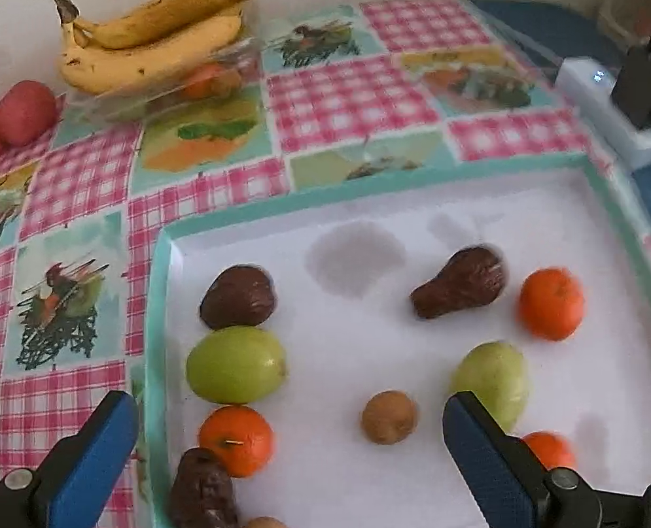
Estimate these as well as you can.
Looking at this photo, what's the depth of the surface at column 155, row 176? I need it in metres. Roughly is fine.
0.29 m
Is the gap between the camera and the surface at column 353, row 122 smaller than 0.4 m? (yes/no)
yes
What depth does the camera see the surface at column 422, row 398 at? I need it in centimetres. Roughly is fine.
19 cm
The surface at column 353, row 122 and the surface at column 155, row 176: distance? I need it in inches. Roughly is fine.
6 in
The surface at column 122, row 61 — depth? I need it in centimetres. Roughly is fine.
28 cm
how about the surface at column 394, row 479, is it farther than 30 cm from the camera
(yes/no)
no
